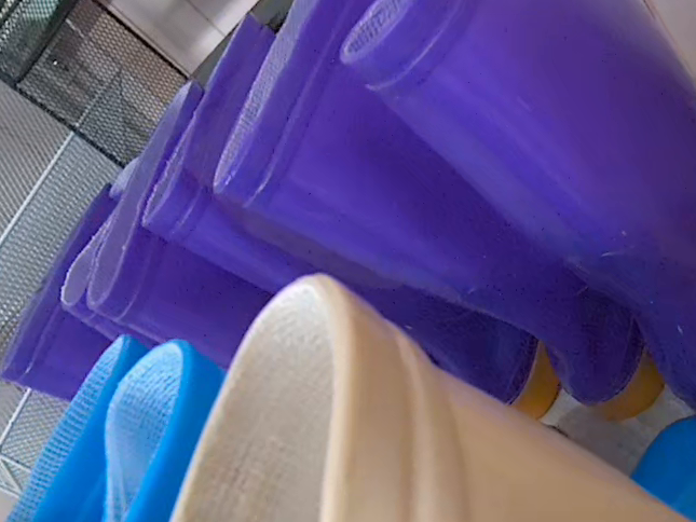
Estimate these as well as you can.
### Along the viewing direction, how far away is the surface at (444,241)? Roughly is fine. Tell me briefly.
The surface at (444,241) lies at roughly 34 centimeters from the camera.

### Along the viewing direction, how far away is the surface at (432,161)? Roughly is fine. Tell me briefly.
The surface at (432,161) lies at roughly 33 centimeters from the camera.

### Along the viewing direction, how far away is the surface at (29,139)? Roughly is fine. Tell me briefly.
The surface at (29,139) lies at roughly 75 centimeters from the camera.

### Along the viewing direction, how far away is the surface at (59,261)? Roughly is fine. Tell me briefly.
The surface at (59,261) lies at roughly 58 centimeters from the camera.

